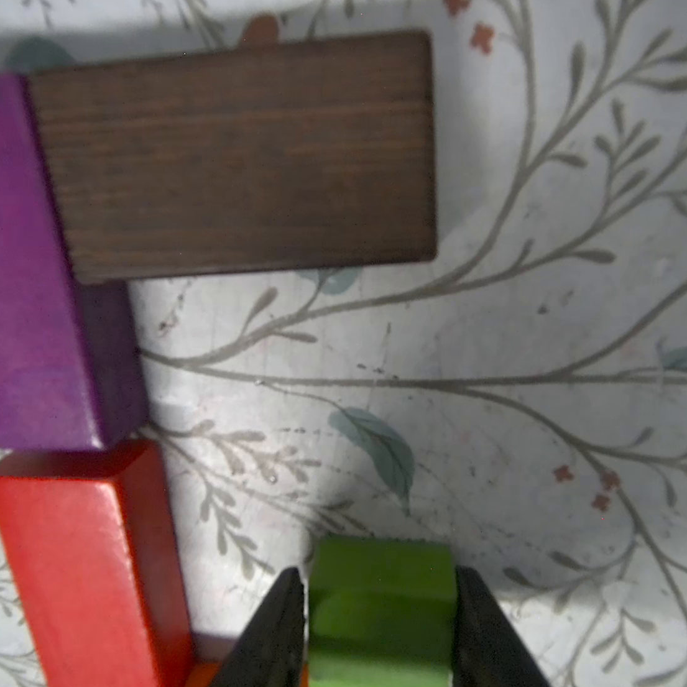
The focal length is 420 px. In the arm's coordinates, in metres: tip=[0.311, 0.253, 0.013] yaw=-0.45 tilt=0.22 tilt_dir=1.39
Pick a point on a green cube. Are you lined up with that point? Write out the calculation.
Green cube: pixel (380, 620)
Going straight down, the gripper lands at: (385, 591)
Error right in the image ~ -0.001 m
Error up in the image ~ 0.004 m
Image right, in the arm's axes = (cos(yaw), sin(yaw)) = (cos(-0.45), sin(-0.45)) = (0.900, -0.435)
Image up, in the arm's axes = (-sin(yaw), cos(yaw)) = (0.435, 0.900)
Move = error right * image right + error up * image up = -0.001 * (0.900, -0.435) + 0.004 * (0.435, 0.900) = (0.001, 0.004) m
Target = tip + move = (0.311, 0.253) + (0.001, 0.004) = (0.312, 0.257) m
Distance to move = sqrt(0.001**2 + 0.004**2) = 0.004 m
Lined up (within 0.02 m)? 0.004 < 0.02, so yes
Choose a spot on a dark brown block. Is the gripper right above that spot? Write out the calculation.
Dark brown block: pixel (231, 154)
Going straight down, the gripper lands at: (385, 591)
Error right in the image ~ -0.022 m
Error up in the image ~ 0.084 m
Image right, in the arm's axes = (cos(yaw), sin(yaw)) = (cos(-0.45), sin(-0.45)) = (0.900, -0.435)
Image up, in the arm's axes = (-sin(yaw), cos(yaw)) = (0.435, 0.900)
Move = error right * image right + error up * image up = -0.022 * (0.900, -0.435) + 0.084 * (0.435, 0.900) = (0.017, 0.085) m
Target = tip + move = (0.311, 0.253) + (0.017, 0.085) = (0.328, 0.338) m
Distance to move = sqrt(0.017**2 + 0.085**2) = 0.087 m
Lined up (within 0.02 m)? 0.087 >= 0.02, so no
